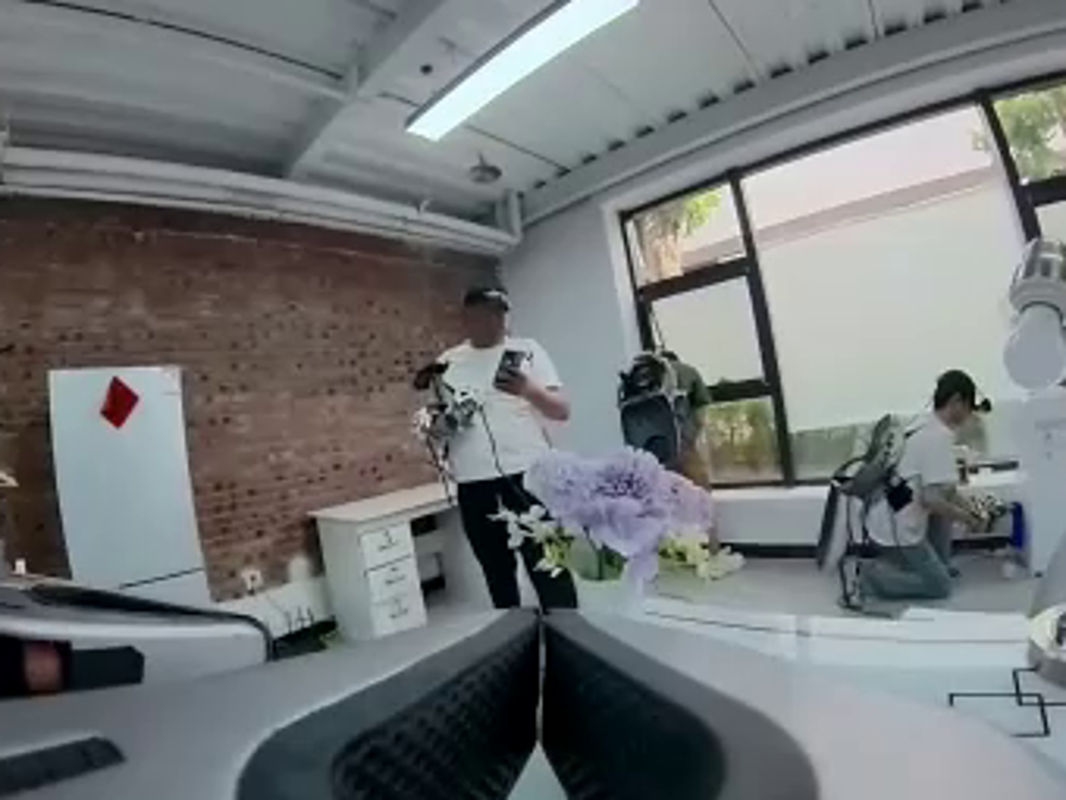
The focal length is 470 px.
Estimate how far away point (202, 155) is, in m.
2.22
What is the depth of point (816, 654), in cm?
49.4
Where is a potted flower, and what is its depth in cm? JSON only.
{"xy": [603, 522], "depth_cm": 31.4}
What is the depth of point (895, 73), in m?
2.02
